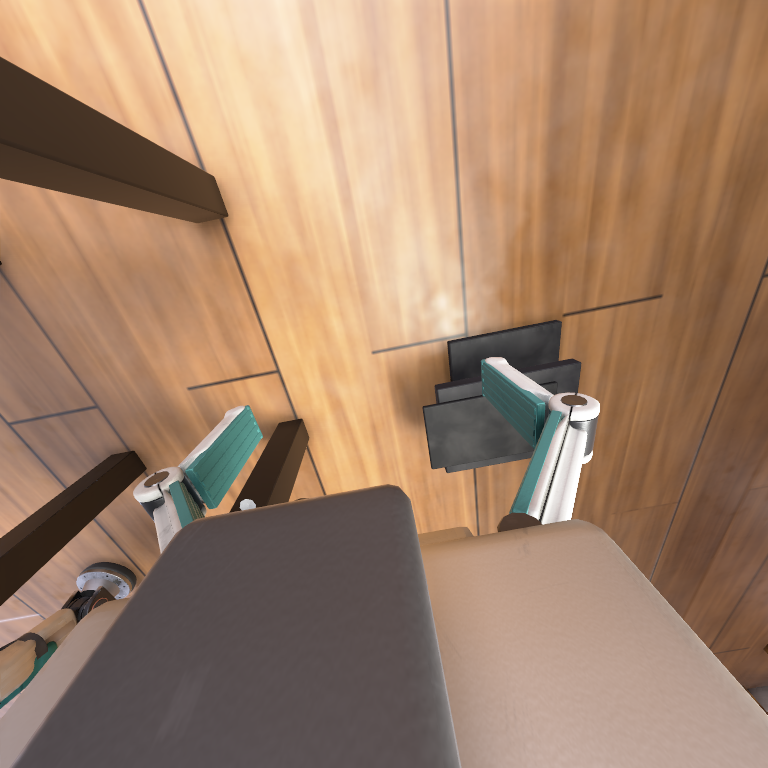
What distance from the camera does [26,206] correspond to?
0.304 meters

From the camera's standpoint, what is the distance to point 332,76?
0.275 meters

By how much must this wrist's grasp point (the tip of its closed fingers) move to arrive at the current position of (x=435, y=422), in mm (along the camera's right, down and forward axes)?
(72, 37, 156)

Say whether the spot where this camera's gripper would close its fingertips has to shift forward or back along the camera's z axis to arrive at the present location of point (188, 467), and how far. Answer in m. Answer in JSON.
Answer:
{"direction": "back", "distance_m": 0.054}

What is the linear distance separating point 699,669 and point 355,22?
1.469 ft

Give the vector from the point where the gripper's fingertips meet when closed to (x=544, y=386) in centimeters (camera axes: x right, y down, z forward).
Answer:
(19.7, -0.7, 14.4)

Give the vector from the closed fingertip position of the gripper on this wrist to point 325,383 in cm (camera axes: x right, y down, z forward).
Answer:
(-7.9, -1.0, 24.0)

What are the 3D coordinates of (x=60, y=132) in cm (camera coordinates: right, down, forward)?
(-17.4, -13.5, 14.6)

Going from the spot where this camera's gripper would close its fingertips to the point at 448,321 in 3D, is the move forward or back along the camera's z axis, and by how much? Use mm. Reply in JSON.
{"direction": "forward", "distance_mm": 211}

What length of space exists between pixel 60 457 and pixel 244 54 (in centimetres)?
61.2

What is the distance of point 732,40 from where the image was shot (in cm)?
28.1

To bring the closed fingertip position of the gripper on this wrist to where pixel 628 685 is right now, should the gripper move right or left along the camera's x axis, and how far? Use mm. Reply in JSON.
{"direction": "right", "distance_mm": 37}

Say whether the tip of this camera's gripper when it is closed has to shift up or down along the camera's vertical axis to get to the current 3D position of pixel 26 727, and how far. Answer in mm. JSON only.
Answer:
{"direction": "down", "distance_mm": 36}

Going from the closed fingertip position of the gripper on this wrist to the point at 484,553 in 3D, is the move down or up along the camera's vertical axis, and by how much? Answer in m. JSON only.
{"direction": "down", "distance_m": 0.019}

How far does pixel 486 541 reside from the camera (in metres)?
0.048

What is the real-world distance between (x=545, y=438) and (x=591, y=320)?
15.92 inches

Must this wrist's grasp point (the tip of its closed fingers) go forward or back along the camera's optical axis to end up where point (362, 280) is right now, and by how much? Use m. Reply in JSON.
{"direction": "forward", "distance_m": 0.183}

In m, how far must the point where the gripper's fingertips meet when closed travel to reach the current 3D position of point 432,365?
0.254

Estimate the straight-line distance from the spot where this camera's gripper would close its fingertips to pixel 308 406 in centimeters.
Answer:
27.7

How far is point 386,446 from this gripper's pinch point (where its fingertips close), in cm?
31.0
